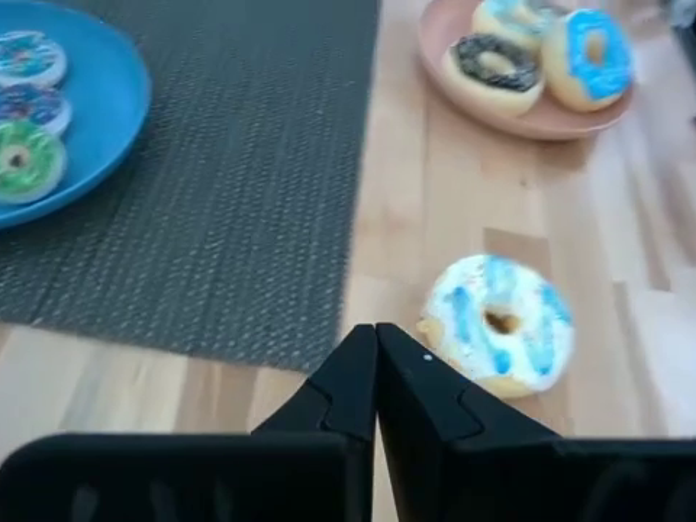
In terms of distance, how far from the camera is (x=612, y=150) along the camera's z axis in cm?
38.7

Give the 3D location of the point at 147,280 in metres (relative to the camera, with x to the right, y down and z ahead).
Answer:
(-0.112, 0.011, 0.258)

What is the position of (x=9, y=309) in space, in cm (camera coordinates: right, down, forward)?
(-17.5, 2.5, 23.6)

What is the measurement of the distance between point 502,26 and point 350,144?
182mm

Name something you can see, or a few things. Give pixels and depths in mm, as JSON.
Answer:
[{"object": "light blue donut", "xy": [590, 58], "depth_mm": 374}, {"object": "dark brown donut", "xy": [495, 65], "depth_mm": 361}]

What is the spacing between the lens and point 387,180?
32.7 cm

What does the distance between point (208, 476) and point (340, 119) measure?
0.34m

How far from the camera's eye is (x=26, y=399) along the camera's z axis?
0.22 metres

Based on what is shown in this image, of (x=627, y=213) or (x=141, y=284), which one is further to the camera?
(x=627, y=213)

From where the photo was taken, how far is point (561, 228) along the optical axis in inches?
13.04

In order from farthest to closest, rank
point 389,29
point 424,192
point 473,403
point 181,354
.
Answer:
point 389,29 → point 424,192 → point 181,354 → point 473,403

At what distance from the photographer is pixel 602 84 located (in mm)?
374

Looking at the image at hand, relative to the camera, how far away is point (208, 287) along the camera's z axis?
26.1 cm

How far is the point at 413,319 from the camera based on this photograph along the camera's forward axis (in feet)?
0.90

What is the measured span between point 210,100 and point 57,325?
188 mm

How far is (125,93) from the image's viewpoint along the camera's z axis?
1.004ft

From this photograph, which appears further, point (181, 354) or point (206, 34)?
point (206, 34)

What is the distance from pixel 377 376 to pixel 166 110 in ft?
1.00
